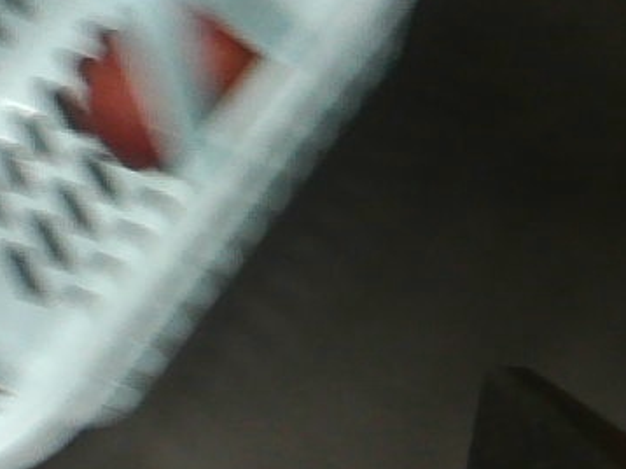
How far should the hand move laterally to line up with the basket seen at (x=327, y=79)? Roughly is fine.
Right by 4 centimetres.
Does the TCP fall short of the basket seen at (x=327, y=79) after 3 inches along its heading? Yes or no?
Yes.
